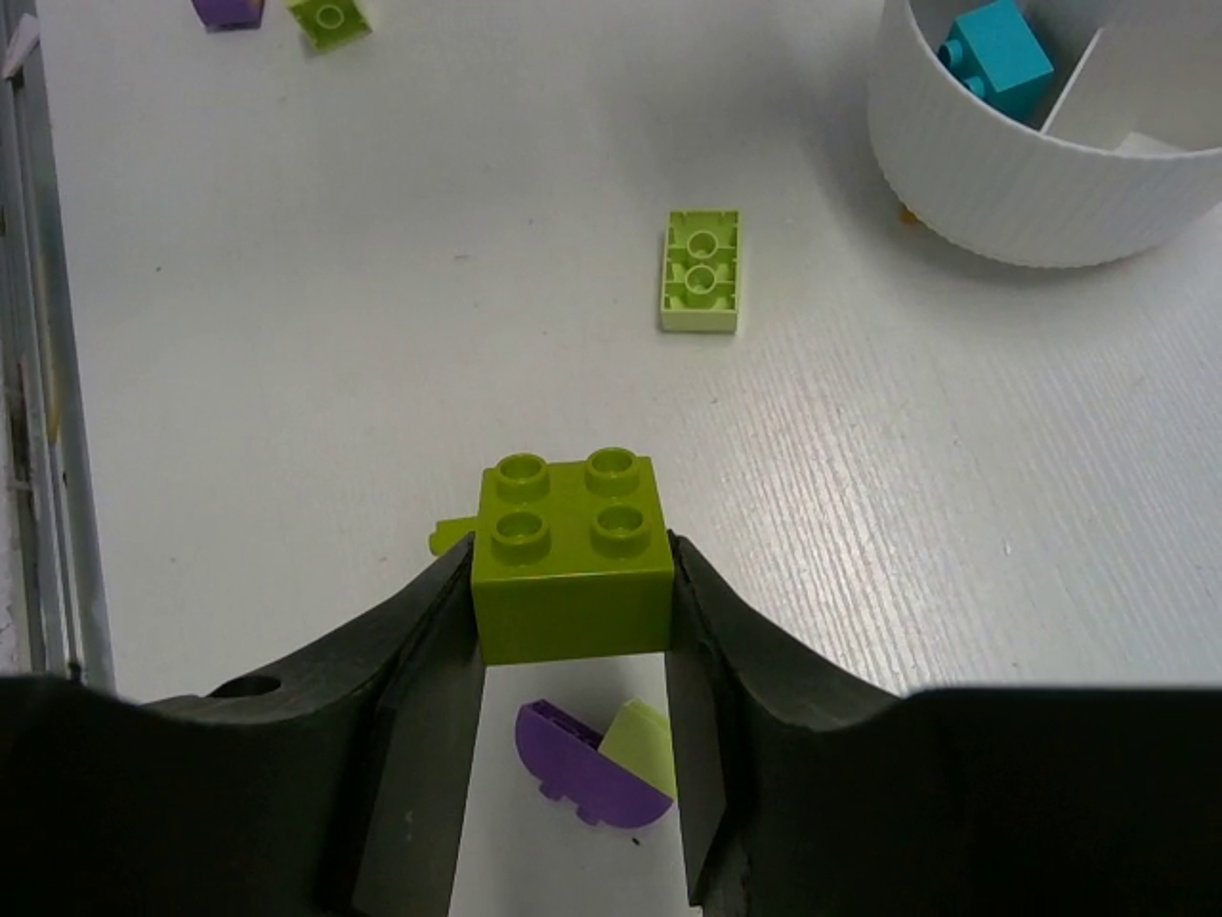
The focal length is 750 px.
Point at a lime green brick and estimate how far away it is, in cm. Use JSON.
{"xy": [575, 568], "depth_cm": 11.9}
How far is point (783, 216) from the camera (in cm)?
33.4
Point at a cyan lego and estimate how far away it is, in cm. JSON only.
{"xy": [995, 56], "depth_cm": 23.8}
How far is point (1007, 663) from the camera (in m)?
0.281
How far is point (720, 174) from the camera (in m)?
0.344
